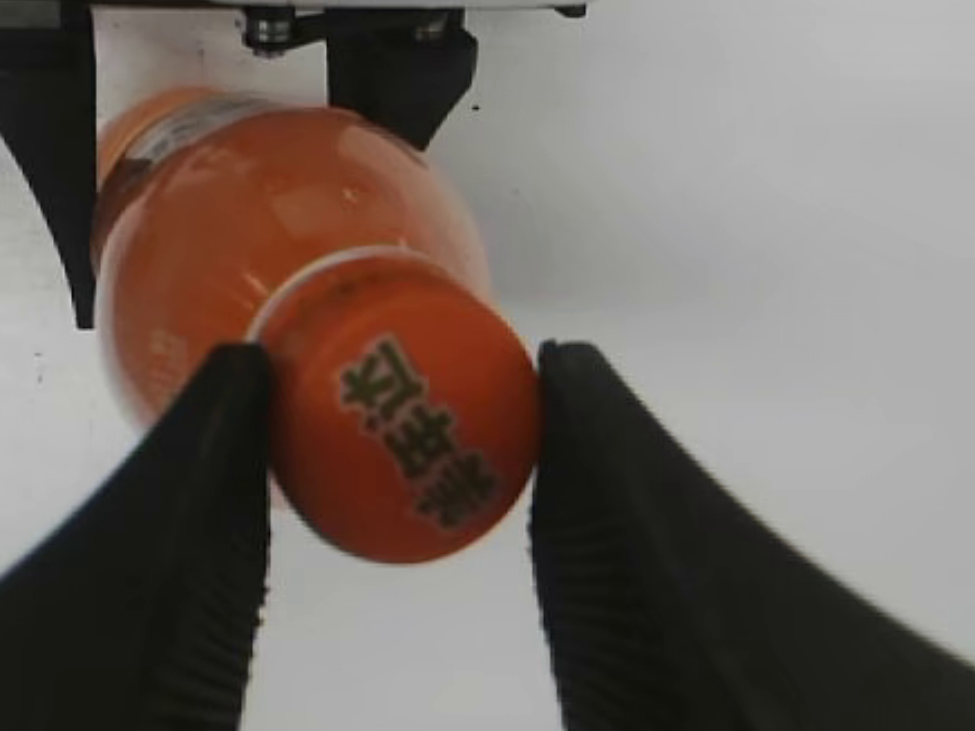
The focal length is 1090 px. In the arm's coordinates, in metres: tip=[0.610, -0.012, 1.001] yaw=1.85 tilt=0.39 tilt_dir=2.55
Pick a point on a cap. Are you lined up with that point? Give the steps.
Cap: at (408, 430)
Going straight down, the gripper lands at: (405, 435)
Gap right in the image ~ -0.004 m
Gap up in the image ~ 0.005 m
Image right, in the arm's axes = (cos(yaw), sin(yaw)) = (cos(1.85), sin(1.85)) = (-0.276, 0.961)
Image up, in the arm's axes = (-sin(yaw), cos(yaw)) = (-0.961, -0.276)
Move = gap right * image right + gap up * image up = -0.004 * (-0.276, 0.961) + 0.005 * (-0.961, -0.276) = (-0.004, -0.005) m
Goal = tip + move = (0.610, -0.012) + (-0.004, -0.005) = (0.606, -0.017) m
Length of the move = sqrt((-0.004)**2 + (-0.005)**2) = 0.006 m
Lined up (within 0.02 m)? 0.006 < 0.02, so yes
